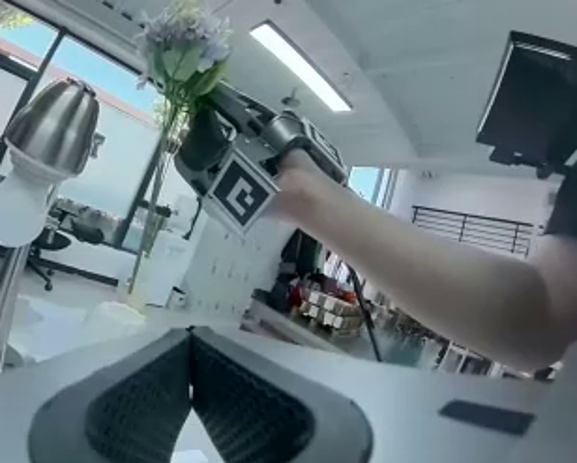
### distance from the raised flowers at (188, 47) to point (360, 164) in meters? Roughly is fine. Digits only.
3.8

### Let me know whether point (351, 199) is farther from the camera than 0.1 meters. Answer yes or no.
yes

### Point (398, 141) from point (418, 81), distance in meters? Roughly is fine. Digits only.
1.2

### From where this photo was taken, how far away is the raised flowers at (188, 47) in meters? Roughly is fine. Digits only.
0.2

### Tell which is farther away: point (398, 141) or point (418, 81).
point (398, 141)

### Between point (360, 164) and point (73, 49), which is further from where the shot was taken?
point (360, 164)

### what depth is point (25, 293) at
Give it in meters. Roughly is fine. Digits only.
1.6

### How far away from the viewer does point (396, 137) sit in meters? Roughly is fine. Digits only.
3.5

